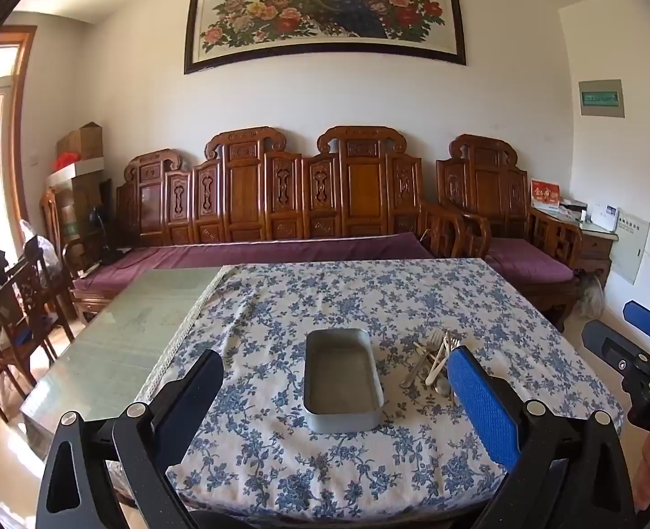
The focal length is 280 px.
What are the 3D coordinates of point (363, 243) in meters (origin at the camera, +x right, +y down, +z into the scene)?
(0.201, -0.110, 1.459)

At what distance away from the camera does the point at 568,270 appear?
3.349 feet

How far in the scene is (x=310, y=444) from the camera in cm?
35.8

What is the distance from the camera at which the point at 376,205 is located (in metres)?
1.565

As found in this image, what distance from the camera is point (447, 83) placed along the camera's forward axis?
1.350 m

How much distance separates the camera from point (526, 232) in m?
1.501

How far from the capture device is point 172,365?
1.671 feet

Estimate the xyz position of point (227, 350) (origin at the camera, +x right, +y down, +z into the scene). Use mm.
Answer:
(-215, 187, 562)

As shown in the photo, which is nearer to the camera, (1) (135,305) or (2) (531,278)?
(1) (135,305)

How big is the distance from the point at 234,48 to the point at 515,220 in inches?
83.65

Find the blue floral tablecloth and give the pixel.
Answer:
(336,299)

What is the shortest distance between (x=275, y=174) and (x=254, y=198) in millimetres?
187

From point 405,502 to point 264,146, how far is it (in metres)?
1.685

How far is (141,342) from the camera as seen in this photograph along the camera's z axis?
57.5 cm

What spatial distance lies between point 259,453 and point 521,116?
2.218m

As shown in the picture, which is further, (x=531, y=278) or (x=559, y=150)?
(x=559, y=150)

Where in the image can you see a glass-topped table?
(124,340)

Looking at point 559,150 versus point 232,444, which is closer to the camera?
point 232,444

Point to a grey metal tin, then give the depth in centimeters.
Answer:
(343, 378), 48.6 centimeters

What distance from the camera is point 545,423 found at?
52 millimetres
